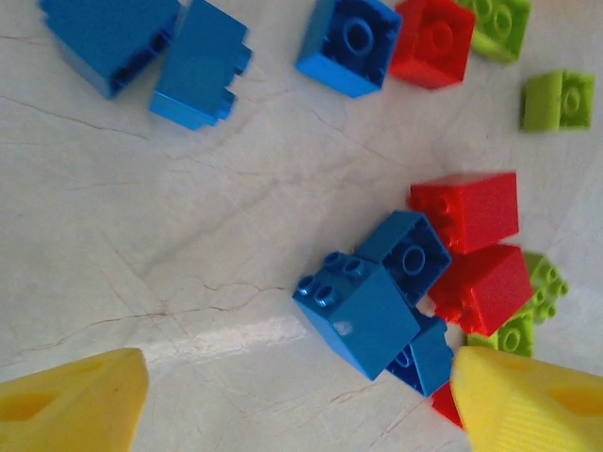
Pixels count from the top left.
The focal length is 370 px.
sideways move to the blue brick at (363, 315): right 2.6 centimeters
